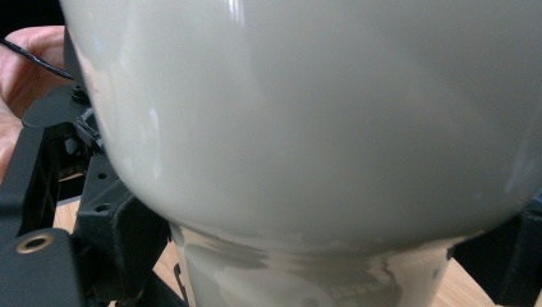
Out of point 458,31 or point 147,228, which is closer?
point 458,31

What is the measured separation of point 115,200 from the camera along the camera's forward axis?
0.07m

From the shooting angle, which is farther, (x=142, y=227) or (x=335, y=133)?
(x=142, y=227)

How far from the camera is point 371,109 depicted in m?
0.04

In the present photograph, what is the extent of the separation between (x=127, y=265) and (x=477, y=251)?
0.281 ft

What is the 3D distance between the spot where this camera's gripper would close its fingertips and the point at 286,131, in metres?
0.07

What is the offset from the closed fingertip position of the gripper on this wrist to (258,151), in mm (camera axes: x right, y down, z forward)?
(-11, -7, -68)

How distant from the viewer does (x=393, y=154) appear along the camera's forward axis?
0.142ft

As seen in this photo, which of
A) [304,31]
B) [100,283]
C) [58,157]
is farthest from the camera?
[58,157]

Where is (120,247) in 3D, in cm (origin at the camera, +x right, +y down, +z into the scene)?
(-3.4, 2.1, 6.2)

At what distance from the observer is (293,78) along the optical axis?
4.0 centimetres

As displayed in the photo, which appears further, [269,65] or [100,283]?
[100,283]

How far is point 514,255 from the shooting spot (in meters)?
0.06

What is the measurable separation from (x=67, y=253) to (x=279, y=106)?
51mm

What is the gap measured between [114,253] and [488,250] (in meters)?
0.09

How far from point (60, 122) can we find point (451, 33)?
0.12m

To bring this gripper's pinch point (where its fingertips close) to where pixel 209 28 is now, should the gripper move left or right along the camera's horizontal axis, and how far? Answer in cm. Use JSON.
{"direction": "left", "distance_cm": 1.8}

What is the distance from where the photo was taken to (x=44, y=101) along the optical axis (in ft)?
0.36

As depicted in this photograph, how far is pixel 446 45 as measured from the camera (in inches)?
1.57

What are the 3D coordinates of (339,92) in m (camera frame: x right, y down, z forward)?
(0.010, -0.009, 0.040)

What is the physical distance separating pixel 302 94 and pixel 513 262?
6.3cm

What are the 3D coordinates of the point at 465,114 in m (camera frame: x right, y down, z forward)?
(0.030, -0.006, 0.042)

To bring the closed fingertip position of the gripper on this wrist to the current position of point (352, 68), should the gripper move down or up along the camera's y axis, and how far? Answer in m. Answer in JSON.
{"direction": "up", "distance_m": 0.019}

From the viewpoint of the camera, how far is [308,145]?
4.3 centimetres

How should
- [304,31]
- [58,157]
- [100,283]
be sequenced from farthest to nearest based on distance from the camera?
1. [58,157]
2. [100,283]
3. [304,31]

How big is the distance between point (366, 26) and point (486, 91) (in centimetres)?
2.2

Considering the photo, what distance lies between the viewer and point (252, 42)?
0.04m
